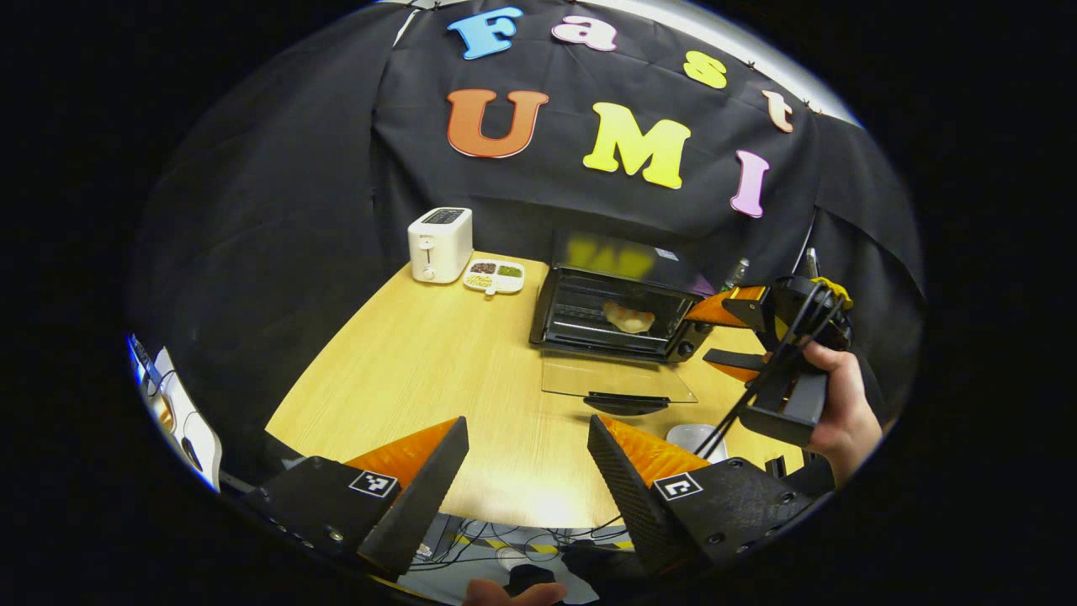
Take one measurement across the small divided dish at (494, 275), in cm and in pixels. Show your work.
Physical size ≈ 14.9 cm
Edge pixels: (464, 274), (523, 280)
Apparent size = √((523 − 464)² + (280 − 274)²) = 59 px
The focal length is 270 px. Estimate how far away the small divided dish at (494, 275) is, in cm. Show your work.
Distance from the camera = focal length × physical size / apparent size = 270 × 14.9 / 59 = 68.2 cm
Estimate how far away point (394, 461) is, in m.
0.086
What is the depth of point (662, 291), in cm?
39.0
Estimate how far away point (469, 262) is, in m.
0.742
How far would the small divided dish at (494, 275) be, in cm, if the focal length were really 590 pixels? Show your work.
Distance from the camera = focal length × physical size / apparent size = 590 × 14.9 / 59 = 149.0 cm
